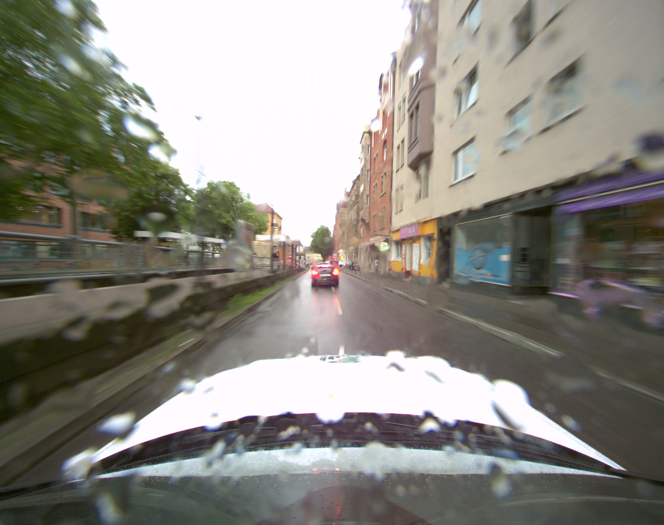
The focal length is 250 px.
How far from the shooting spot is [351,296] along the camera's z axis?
37.9 feet

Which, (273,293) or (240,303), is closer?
(240,303)

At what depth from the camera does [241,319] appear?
686cm

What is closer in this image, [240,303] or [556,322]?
[556,322]

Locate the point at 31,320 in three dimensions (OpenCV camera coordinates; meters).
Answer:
(-3.63, 0.70, 2.96)

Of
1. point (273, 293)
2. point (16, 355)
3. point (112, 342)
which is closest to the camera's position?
point (16, 355)

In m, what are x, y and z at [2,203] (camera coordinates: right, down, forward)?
(-23.37, -4.00, 17.38)

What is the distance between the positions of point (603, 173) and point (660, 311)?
9.70 ft

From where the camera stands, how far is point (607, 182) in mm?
5366

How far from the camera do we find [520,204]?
7.69 metres

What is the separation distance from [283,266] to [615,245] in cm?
1719

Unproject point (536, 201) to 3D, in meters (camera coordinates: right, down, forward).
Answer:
(5.72, -1.68, 7.11)

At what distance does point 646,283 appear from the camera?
16.8 feet

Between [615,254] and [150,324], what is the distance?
31.0ft

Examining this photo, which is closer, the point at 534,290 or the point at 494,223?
the point at 534,290

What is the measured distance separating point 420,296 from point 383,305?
1.86 m

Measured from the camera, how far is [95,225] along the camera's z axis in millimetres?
33240

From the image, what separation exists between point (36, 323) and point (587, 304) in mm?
9657

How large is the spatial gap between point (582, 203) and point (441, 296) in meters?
5.03

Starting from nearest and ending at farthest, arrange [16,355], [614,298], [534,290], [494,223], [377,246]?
[16,355] → [614,298] → [534,290] → [494,223] → [377,246]

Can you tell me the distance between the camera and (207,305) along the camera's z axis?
5927mm

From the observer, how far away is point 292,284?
689 inches

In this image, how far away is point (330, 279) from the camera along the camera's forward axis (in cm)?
1528
